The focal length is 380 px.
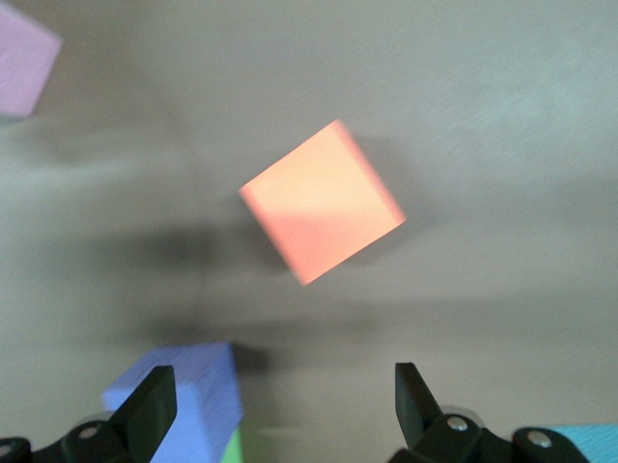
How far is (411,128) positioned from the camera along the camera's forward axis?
9.23 inches

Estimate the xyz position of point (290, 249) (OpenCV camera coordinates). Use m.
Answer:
(-0.011, 0.009, 0.196)

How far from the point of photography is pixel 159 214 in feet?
0.863

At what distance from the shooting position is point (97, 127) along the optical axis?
26.0 cm

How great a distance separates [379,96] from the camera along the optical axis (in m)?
0.234

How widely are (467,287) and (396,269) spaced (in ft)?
0.157

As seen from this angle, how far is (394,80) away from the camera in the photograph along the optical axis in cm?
23.2

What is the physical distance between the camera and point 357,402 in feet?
0.869

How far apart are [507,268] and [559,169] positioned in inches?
2.69

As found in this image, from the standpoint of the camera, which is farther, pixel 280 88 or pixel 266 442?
pixel 266 442

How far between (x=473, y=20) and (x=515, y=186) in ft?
0.338

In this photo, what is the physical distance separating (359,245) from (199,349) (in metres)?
0.149

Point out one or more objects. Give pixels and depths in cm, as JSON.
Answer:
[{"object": "orange block", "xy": [321, 202], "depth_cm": 19.1}]

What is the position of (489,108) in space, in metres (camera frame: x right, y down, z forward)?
(0.109, -0.076, 0.227)

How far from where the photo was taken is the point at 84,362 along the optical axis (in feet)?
0.944

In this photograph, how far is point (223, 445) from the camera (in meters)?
0.237
